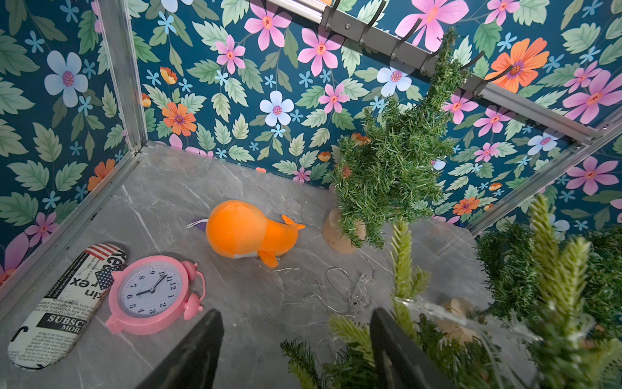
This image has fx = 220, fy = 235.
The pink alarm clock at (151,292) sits fourteen inches from the gripper's fingertips.
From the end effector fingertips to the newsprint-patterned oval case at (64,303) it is fifteen inches.
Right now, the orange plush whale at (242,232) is thirteen inches from the gripper tips.
